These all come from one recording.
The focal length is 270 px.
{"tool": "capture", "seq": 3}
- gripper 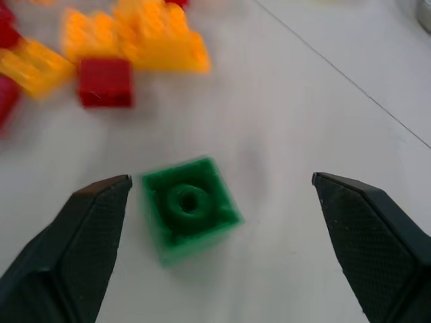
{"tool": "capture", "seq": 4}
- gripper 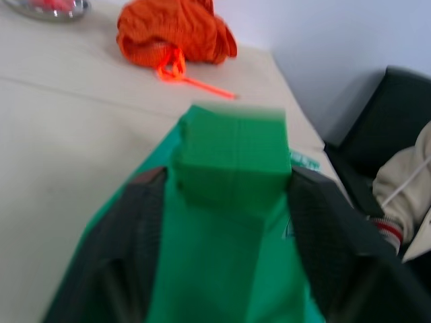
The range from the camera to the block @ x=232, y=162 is 0.10 meters.
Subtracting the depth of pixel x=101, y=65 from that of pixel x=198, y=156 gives -0.27 meters.
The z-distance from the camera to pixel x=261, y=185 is 0.10 meters.
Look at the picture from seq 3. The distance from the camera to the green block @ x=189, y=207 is 0.13 meters.
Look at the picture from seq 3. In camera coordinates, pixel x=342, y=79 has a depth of 0.24 meters.
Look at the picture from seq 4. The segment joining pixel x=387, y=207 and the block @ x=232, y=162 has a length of 0.69 meters.
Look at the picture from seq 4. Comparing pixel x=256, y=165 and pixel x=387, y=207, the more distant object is pixel x=387, y=207.
